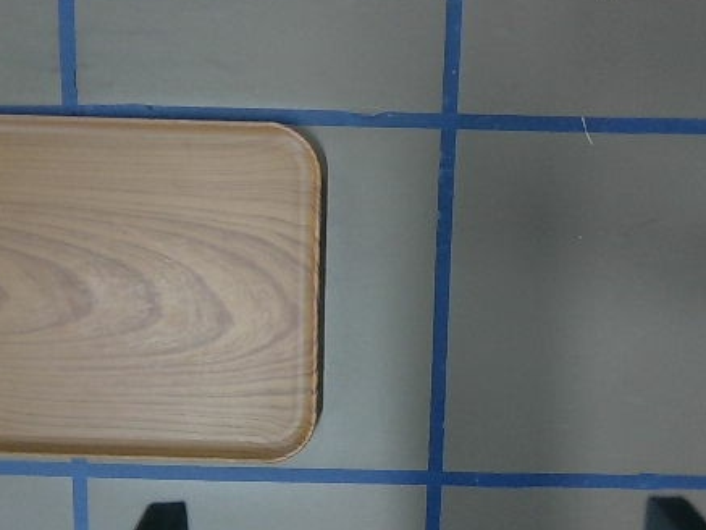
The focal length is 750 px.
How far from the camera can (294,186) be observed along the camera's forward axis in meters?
0.48

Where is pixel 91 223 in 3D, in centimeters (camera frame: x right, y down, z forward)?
(-17.1, -2.7, 48.8)

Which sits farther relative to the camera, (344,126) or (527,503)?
(527,503)

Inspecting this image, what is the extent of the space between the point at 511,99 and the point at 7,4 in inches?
12.80

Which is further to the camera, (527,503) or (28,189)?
(527,503)

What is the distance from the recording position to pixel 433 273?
49.5cm

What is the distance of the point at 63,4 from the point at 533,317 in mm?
364

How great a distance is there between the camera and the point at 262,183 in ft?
1.59

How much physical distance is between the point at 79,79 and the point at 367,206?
0.658 feet

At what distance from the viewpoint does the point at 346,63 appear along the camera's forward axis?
475 mm

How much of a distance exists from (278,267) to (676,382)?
0.909 ft

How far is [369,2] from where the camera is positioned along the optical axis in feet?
1.54

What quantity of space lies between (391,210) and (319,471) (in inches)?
7.26

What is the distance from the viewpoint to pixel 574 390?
0.51 metres

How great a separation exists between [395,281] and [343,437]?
4.42 inches

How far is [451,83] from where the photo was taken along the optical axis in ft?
1.56

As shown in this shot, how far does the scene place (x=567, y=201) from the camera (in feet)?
1.60

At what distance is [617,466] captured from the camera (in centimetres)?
51.4

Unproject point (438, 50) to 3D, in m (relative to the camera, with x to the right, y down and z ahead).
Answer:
(0.054, -0.136, 0.474)

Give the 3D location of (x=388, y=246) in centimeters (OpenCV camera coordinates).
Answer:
(2.3, -1.2, 49.2)
